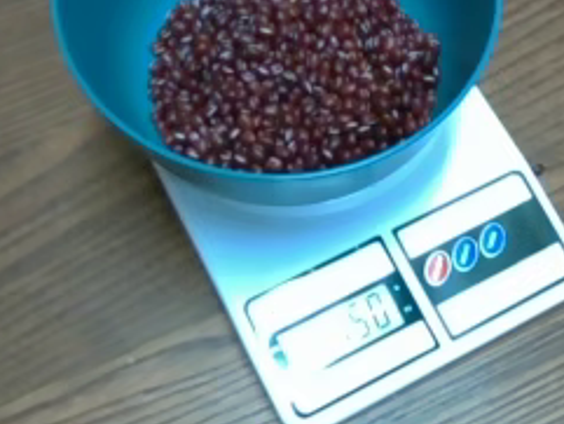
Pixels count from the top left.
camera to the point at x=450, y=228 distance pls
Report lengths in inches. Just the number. 13.2
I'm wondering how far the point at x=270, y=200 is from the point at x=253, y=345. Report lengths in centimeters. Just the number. 6.5
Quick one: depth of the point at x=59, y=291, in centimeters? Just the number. 35.5
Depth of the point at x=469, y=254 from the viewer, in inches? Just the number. 13.1
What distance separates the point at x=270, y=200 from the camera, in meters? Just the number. 0.300
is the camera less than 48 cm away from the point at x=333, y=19 Yes.
